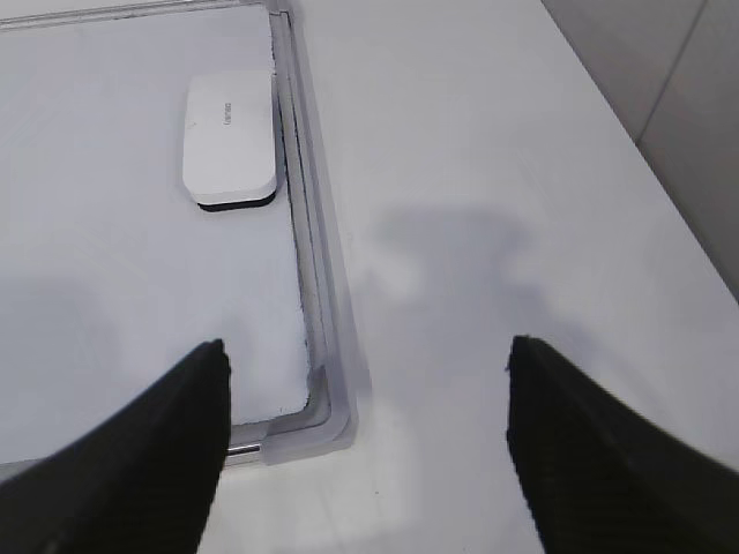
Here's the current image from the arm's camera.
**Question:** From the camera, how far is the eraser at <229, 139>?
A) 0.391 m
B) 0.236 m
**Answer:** A

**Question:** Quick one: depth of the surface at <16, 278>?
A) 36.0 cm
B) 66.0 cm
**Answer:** A

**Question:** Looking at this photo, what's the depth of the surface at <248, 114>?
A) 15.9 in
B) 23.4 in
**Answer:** A

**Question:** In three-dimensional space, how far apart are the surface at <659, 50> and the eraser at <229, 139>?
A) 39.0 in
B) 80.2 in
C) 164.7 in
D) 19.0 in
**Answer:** D

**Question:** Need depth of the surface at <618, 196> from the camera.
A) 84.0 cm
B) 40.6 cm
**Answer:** B

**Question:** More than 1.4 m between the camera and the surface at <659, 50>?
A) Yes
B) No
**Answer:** B

